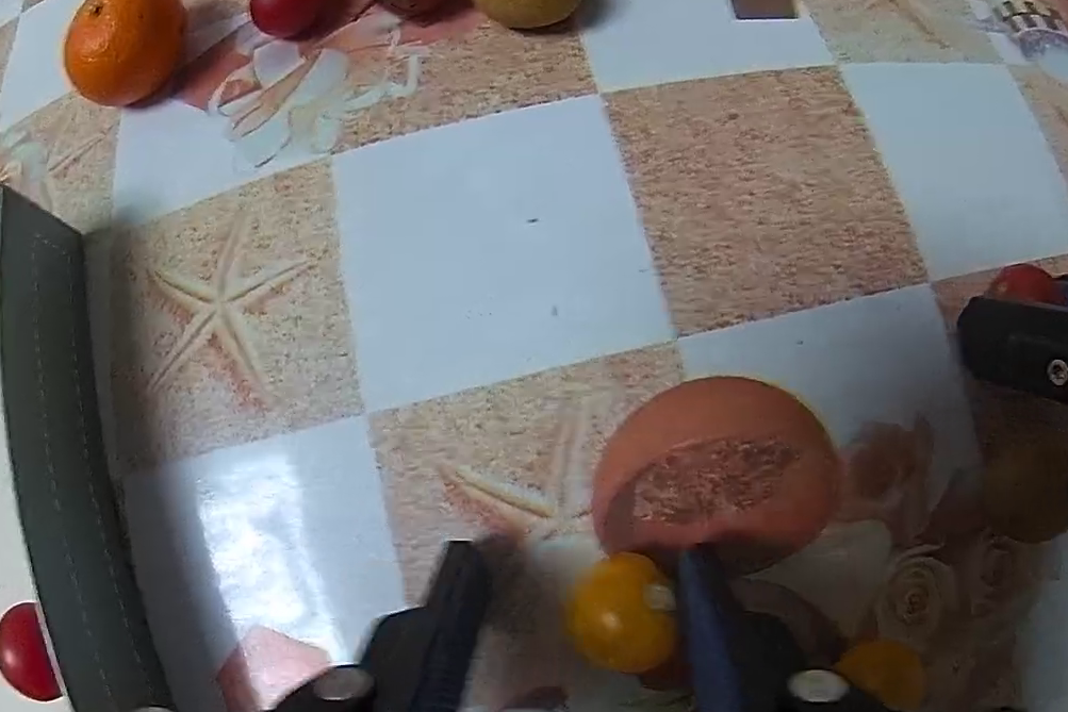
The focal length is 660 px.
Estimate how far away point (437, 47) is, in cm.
14.7
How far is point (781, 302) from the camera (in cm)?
13.7
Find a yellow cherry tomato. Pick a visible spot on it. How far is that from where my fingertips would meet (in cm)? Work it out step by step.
Where the fingertips would meet: pixel (580, 562), depth ≈ 13.1 cm
Yellow cherry tomato: pixel (621, 613), depth ≈ 11.0 cm
Ahead = object depth - fingertip depth = 11.0 - 13.1 = -2.1 cm
Right of the fingertips ≈ 0.7 cm
Down from the fingertips ≈ 0.4 cm
Distance = √(ahead² + right² + down²) = √((-2.1)² + 0.7² + 0.4²) = 2.2 cm
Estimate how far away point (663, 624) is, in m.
0.11
